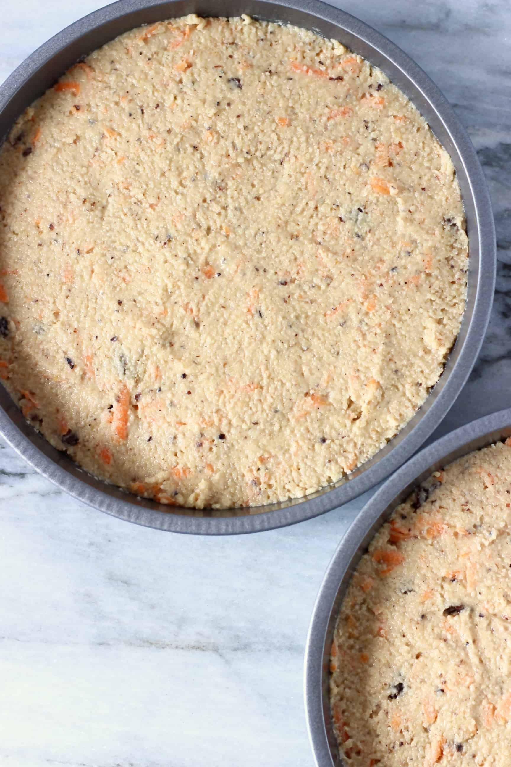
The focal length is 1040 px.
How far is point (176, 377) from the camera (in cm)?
43.1
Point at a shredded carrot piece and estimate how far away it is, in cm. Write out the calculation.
Location: (121, 414)
Opposite edges: (119, 439), (124, 384)
Apparent span = √((124 - 119)² + (439 - 384)²) = 55 px
Physical span ≈ 2.3 cm
Depth = focal length · physical span / apparent span = 1040 · 2.3 / 55 = 43.5 cm
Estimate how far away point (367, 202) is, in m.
0.427
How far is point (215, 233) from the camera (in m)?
0.431
